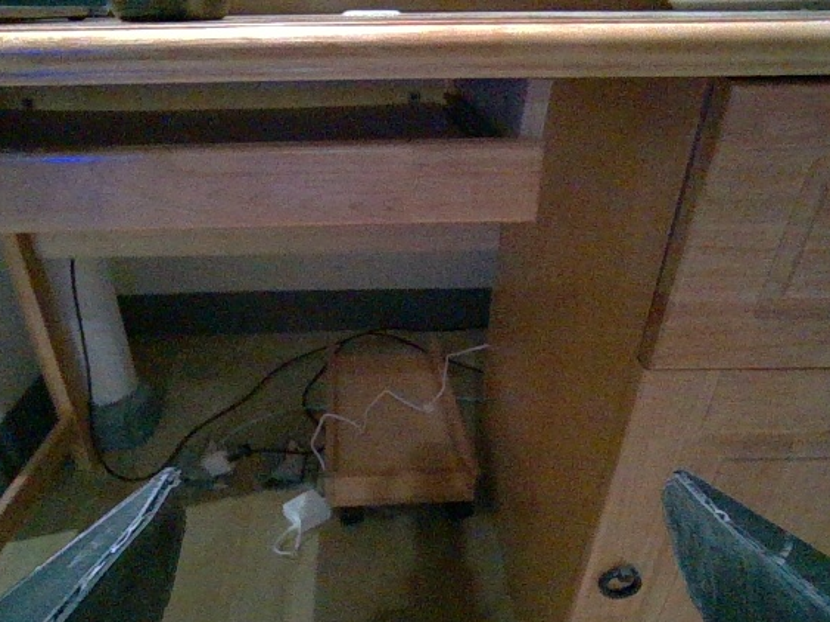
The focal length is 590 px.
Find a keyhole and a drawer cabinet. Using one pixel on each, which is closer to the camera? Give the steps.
Keyhole: pixel (621, 579), depth ≈ 56.0 cm
Drawer cabinet: pixel (770, 370), depth ≈ 43.6 cm
Comparison: 43.6 < 56.0
Closer to the camera: drawer cabinet
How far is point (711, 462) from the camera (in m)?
0.48
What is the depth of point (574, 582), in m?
0.58
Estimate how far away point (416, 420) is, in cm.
109.6
